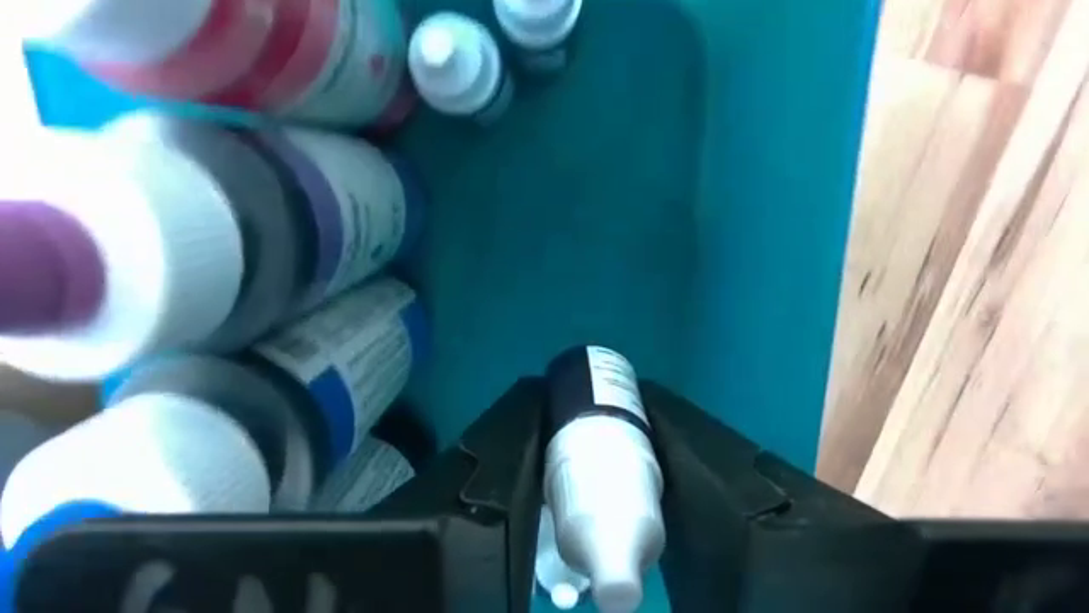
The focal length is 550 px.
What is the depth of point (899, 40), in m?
0.134
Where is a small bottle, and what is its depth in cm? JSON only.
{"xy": [603, 474], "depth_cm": 7.4}
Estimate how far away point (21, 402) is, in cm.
15.4
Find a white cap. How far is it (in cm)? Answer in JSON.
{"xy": [160, 457], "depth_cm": 6.6}
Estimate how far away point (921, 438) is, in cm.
16.0
